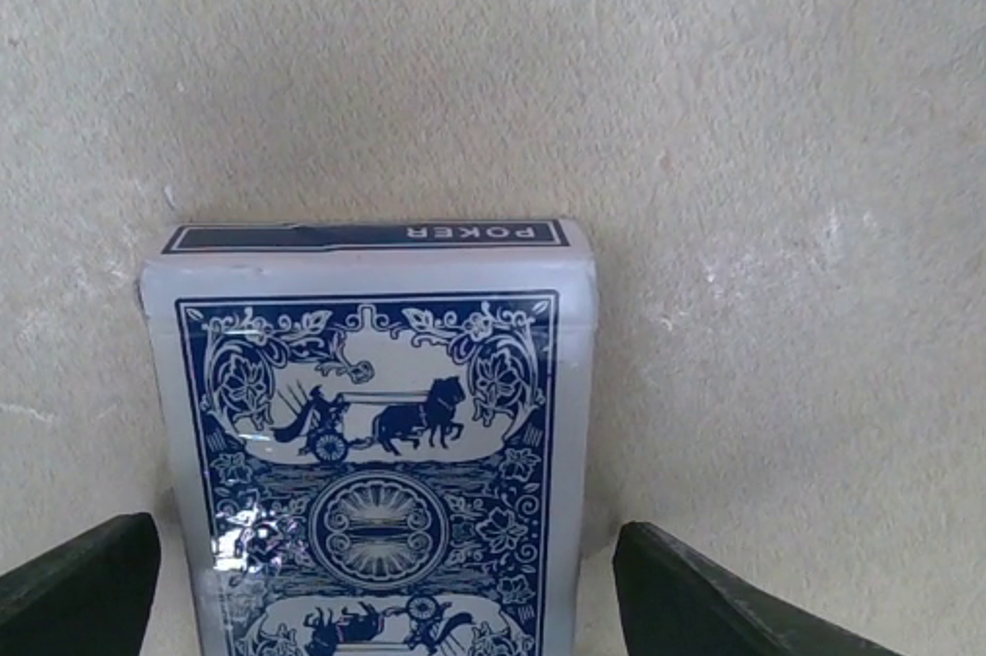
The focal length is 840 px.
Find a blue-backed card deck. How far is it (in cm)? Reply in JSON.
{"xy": [371, 350], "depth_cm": 12.3}
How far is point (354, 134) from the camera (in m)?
0.128
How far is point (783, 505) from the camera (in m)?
0.156
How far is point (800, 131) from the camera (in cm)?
12.8
